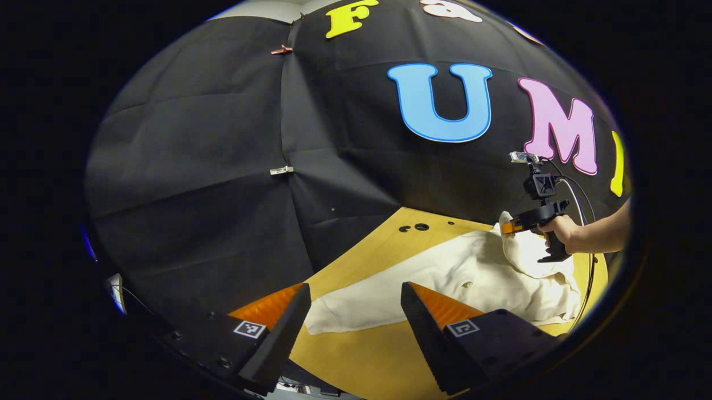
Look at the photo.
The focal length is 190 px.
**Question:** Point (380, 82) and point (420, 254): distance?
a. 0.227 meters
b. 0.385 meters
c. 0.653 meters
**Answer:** c. 0.653 meters

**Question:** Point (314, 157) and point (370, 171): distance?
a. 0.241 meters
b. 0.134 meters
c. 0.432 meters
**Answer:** a. 0.241 meters

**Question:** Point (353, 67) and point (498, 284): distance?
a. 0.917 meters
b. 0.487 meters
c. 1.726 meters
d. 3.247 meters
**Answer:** a. 0.917 meters

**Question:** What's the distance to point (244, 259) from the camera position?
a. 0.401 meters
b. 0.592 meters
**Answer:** b. 0.592 meters

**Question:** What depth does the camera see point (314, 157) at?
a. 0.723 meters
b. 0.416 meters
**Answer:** a. 0.723 meters

